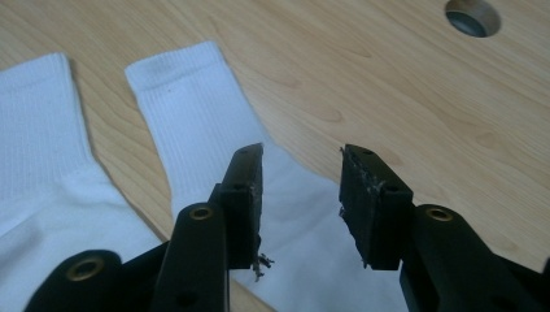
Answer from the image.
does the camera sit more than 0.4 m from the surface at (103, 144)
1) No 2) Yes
1) No
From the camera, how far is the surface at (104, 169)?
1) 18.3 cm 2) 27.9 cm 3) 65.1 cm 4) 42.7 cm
1) 18.3 cm
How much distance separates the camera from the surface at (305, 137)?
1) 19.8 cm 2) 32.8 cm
1) 19.8 cm
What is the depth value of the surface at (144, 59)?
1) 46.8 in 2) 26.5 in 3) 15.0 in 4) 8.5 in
4) 8.5 in
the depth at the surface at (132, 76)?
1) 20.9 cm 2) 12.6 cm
1) 20.9 cm
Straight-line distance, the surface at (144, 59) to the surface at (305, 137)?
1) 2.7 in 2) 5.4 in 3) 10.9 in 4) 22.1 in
2) 5.4 in
